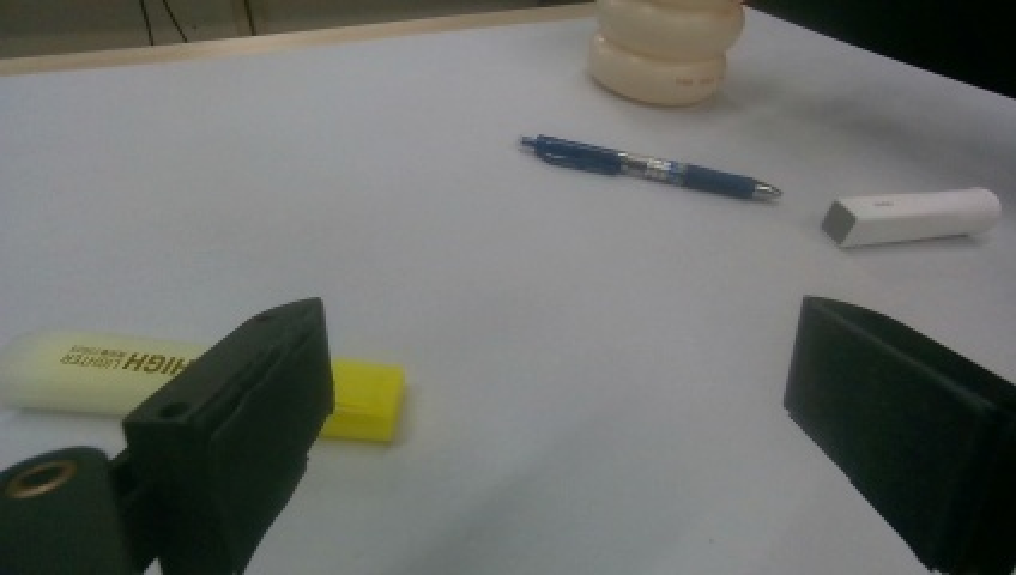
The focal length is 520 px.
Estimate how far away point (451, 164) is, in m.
0.281
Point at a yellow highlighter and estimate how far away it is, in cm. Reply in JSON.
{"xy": [144, 370], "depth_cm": 15.4}
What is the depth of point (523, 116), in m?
0.334
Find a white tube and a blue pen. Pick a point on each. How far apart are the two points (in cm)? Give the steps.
White tube: pixel (918, 214), depth ≈ 25.5 cm
Blue pen: pixel (645, 166), depth ≈ 28.6 cm
Difference in the image plane ≈ 13.2 cm
Depth difference = 28.6 - 25.5 = 3.1 cm
Total distance = √(difference in the image plane² + depth difference²) = √(13.2² + 3.1²) = 13.6 cm
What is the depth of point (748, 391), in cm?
18.7
